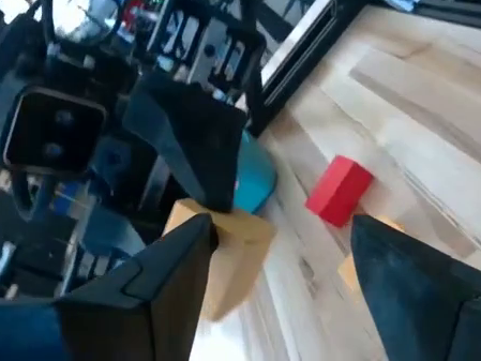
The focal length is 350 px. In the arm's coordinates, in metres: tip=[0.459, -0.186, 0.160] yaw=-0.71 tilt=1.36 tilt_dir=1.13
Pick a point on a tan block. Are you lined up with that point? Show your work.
Tan block: pixel (228, 256)
Spot straight below the gripper: right of the picture
Offset right in the picture ≈ -0.019 m
Offset up in the picture ≈ -0.001 m
Picture right, in the arm's axes = (cos(yaw), sin(yaw)) = (cos(-0.71), sin(-0.71)) = (0.758, -0.652)
Picture up, in the arm's axes = (-sin(yaw), cos(yaw)) = (0.652, 0.758)
Move = offset right × picture right + offset up × picture up = -0.019 × (0.758, -0.652) + (-0.001) × (0.652, 0.758) = (-0.015, 0.012) m
Goal = tip + move = (0.459, -0.186) + (-0.015, 0.012) = (0.444, -0.174) m
Length of the move = √((-0.015)² + 0.012²) = 0.019 m
Lined up (within 0.02 m)? 0.019 < 0.02, so yes
